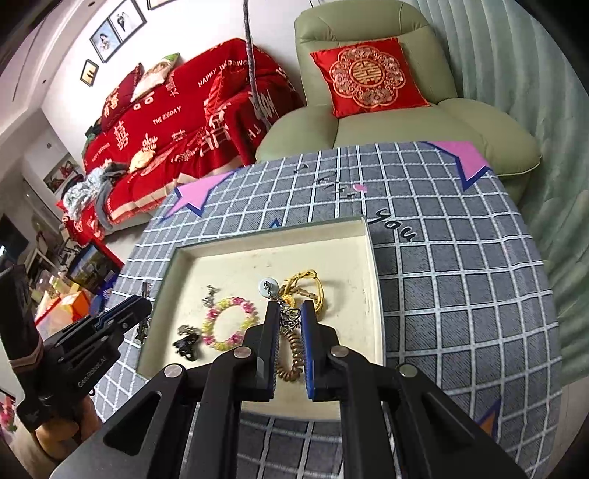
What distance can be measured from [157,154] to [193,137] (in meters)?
0.52

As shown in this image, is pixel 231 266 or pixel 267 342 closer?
pixel 267 342

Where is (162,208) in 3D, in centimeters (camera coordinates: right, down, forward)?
(-32.7, -11.3, 51.9)

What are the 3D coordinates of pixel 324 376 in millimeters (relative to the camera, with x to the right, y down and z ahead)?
(12, 42, 68)

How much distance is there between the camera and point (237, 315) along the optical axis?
26.0cm

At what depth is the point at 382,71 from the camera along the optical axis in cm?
62.8

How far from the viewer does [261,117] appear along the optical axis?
0.81 m

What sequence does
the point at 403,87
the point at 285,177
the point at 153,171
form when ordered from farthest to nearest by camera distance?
the point at 153,171 → the point at 403,87 → the point at 285,177

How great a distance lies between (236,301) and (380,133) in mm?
651

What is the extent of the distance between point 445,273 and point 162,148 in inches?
73.96

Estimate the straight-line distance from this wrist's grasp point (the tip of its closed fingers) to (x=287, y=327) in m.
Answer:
0.10

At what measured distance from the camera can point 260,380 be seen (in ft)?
0.22

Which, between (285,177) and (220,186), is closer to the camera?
(285,177)

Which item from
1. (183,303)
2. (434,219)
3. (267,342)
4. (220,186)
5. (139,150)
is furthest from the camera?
(139,150)

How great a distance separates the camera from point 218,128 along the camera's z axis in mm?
774

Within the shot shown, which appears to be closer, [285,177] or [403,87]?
[285,177]

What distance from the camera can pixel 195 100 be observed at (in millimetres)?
1195

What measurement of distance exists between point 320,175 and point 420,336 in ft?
0.98

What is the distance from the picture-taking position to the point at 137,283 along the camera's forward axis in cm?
37.8

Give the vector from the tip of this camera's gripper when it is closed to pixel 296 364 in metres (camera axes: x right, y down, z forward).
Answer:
(0.007, 0.068, 0.064)

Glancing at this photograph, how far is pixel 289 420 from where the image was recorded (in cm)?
17.2

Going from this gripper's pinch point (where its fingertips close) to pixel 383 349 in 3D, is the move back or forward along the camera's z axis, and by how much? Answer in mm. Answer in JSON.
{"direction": "forward", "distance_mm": 35}

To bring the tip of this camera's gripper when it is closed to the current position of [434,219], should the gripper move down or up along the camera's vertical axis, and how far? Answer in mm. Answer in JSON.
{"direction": "up", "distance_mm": 80}

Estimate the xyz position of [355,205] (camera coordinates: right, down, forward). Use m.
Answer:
(0.096, -0.067, 0.309)

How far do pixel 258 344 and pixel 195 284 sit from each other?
0.864ft

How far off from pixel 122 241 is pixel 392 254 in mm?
2091

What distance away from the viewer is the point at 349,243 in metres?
0.27
